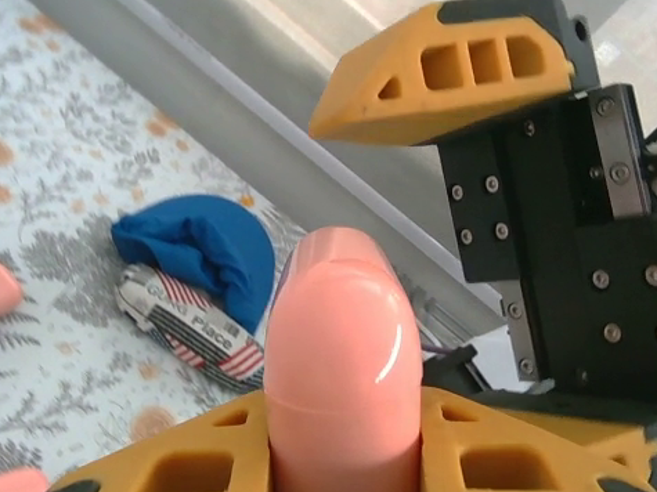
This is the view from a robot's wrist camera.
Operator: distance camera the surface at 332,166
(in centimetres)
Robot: The depth is 82.8 cm.
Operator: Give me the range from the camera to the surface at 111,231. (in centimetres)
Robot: It's 50.4 cm away.
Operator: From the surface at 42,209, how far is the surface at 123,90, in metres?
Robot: Around 0.271 m, point to point.
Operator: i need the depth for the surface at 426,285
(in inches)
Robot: Approximately 34.6 in.
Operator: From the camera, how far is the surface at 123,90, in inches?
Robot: I'd estimate 27.8 in.
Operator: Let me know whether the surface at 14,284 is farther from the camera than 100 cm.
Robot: no
